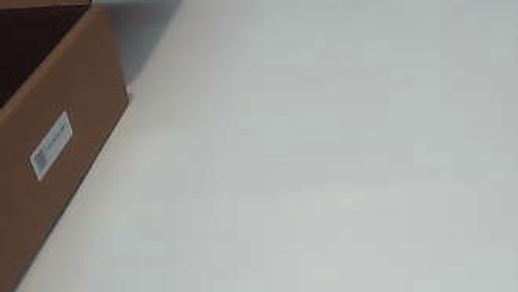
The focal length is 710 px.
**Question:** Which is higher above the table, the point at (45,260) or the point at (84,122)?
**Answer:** point at (84,122)

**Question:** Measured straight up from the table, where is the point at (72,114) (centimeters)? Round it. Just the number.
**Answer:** 3

